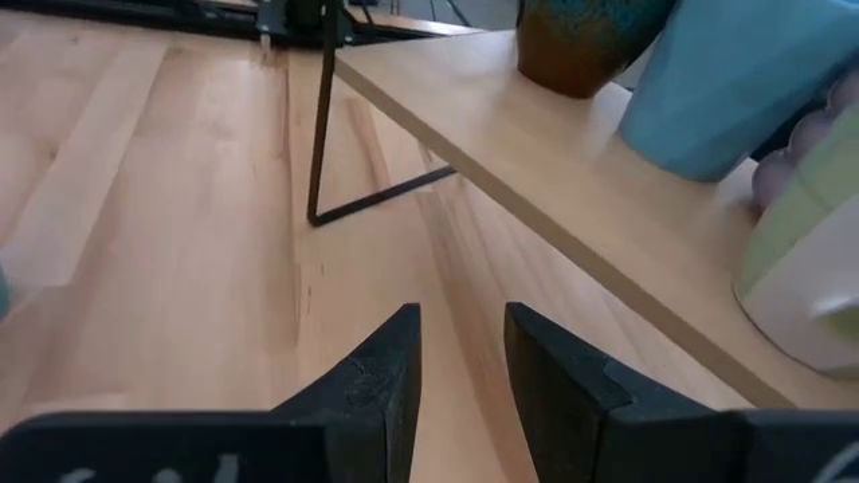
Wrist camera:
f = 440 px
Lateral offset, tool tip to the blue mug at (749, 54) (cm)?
15 centimeters right
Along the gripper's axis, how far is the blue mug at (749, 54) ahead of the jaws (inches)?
about 5 inches
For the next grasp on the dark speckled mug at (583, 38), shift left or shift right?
right
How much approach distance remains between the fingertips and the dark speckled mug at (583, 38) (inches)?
about 8 inches
